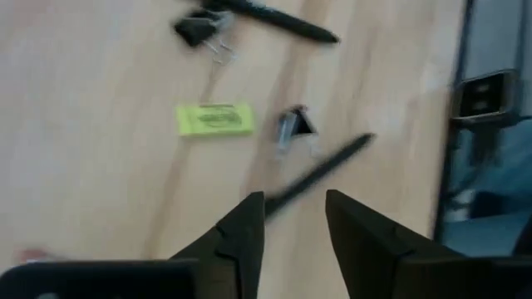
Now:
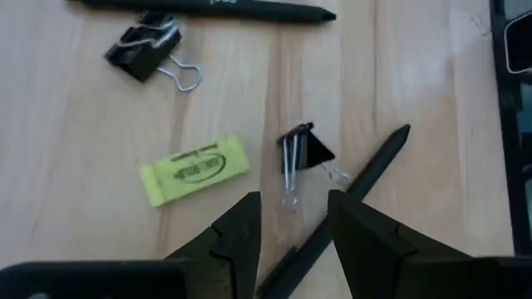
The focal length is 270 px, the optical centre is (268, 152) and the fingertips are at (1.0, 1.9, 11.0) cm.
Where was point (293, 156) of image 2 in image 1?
[288, 126]
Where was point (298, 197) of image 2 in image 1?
[285, 157]
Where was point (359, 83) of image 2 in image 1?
[345, 93]
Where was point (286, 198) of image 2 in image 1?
[276, 156]
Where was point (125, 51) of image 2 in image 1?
[187, 23]
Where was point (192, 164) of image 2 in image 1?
[214, 114]
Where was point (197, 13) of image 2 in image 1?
[242, 12]
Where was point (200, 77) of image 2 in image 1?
[234, 57]
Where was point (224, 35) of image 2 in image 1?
[257, 32]
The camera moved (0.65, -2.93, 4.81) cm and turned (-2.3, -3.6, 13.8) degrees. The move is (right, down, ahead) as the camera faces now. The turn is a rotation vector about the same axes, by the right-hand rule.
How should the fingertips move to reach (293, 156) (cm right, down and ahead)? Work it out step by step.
Match in image 1: (288, 126)
Lens distortion: small
Without the rotation = (288, 126) rotated by (2.3, 3.6, -13.8) degrees = (297, 109)
Shift in y = 109 - 156 = -47 px
Pixels from centre = 109 - 152 = -43 px
Depth = (focal length * move down - pixels from centre * move ahead) / shift = (270 * (-2.93) - (-43) * 4.81) / (-47) = (-791.1 - (-206.83)) / (-47) = -584.27 / (-47) = 12.4 cm
Right of the camera = (x - centre x) * depth / focal length = (293 - 268) * 12.4 / 270 = 1.1 cm
Down from the camera = (y - centre y) * depth / focal length = (156 - 152) * 12.4 / 270 = 0.2 cm
Offset = (right, down, depth) - fingertips = (1.1, 0.2, 12.4) - (1.0, 1.9, 11.0) = (0.1, -1.7, 1.4) cm
Would the fingertips close on that exact spot? no
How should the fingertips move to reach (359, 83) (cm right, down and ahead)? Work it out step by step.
Match in image 1: (345, 93)
Lens distortion: small
Without the rotation = (345, 93) rotated by (2.3, 3.6, -13.8) degrees = (346, 61)
Shift in y = 61 - 83 = -22 px
Pixels from centre = 61 - 152 = -91 px
Depth = (focal length * move down - pixels from centre * move ahead) / shift = (270 * (-2.93) - (-91) * 4.81) / (-22) = (-791.1 - (-437.71)) / (-22) = -353.39 / (-22) = 16.1 cm
Right of the camera = (x - centre x) * depth / focal length = (359 - 268) * 16.1 / 270 = 5.4 cm
Down from the camera = (y - centre y) * depth / focal length = (83 - 152) * 16.1 / 270 = -4.1 cm
Offset = (right, down, depth) - fingertips = (5.4, -4.1, 16.1) - (1.0, 1.9, 11.0) = (4.4, -6.0, 5.1) cm
Would the fingertips close on that exact spot? no
